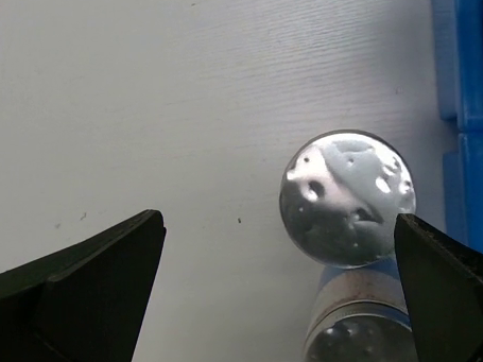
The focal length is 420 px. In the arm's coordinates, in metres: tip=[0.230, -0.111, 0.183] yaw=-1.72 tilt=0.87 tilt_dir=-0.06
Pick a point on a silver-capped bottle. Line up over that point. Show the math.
Silver-capped bottle: at (347, 196)
Spot straight below the gripper: (285, 213)
Gap right in the image ~ 0.025 m
Gap up in the image ~ 0.008 m
Image right, in the arm's axes = (cos(yaw), sin(yaw)) = (cos(-1.72), sin(-1.72)) = (-0.149, -0.989)
Image up, in the arm's axes = (-sin(yaw), cos(yaw)) = (0.989, -0.149)
Move = gap right * image right + gap up * image up = 0.025 * (-0.149, -0.989) + 0.008 * (0.989, -0.149) = (0.004, -0.026) m
Target = tip + move = (0.230, -0.111) + (0.004, -0.026) = (0.234, -0.137) m
Distance to move = sqrt(0.004**2 + (-0.026)**2) = 0.026 m
Lined up before the move (within 0.02 m)? 0.026 >= 0.02, so no
